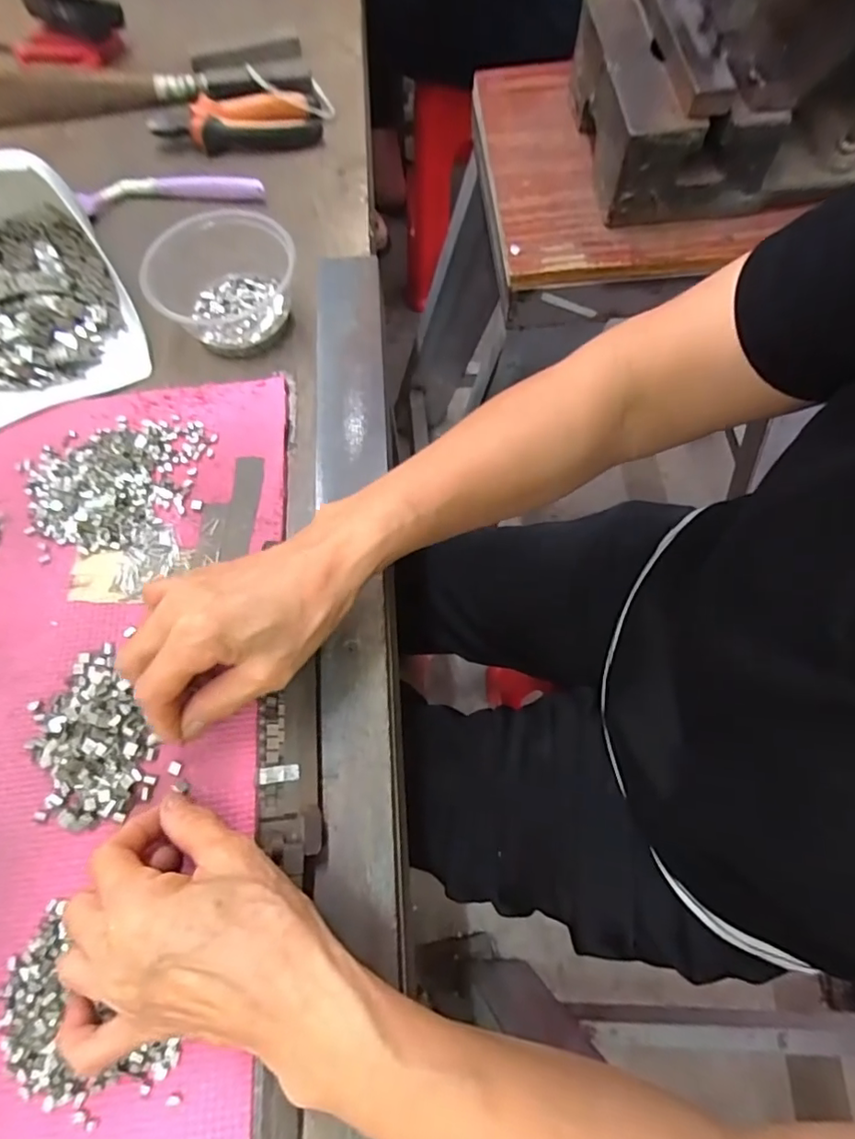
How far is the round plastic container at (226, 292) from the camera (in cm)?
42.2
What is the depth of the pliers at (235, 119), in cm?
50.9
